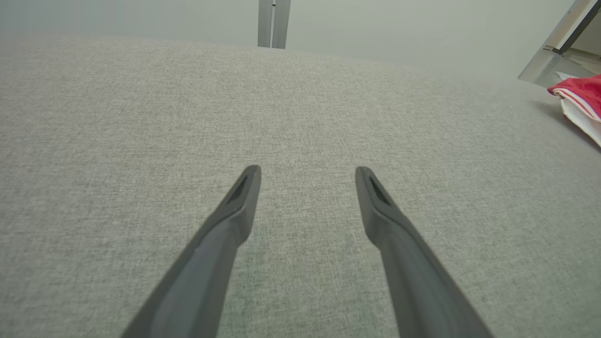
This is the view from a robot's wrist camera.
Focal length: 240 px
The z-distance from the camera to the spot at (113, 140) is 15.5 centimetres.
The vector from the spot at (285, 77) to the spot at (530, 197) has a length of 25.0 centimetres.
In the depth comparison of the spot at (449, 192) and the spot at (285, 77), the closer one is the spot at (449, 192).
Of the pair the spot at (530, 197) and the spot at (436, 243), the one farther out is the spot at (530, 197).
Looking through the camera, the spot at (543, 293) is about 13.4 centimetres away.
